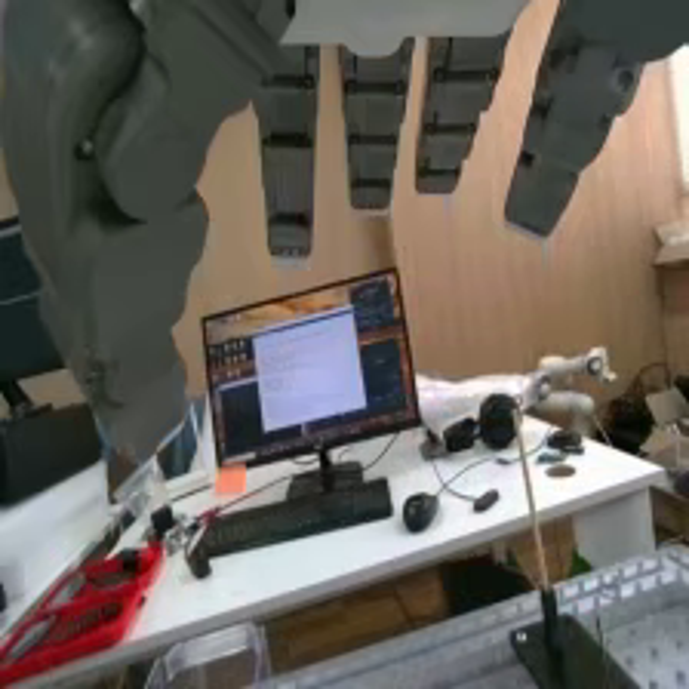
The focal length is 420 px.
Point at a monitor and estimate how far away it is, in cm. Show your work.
Location: (321, 370)
Endpoints: (210, 390), (410, 358)
Size in pixels = √((410 - 210)² + (390 - 358)²) = 203 px
Physical size ≈ 52.6 cm
Distance from the camera = focal length × physical size / size in pixels = 420 × 52.6 / 203 = 108.8 cm
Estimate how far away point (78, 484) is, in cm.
114.0
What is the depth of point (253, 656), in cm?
41.0
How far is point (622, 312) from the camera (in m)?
2.894
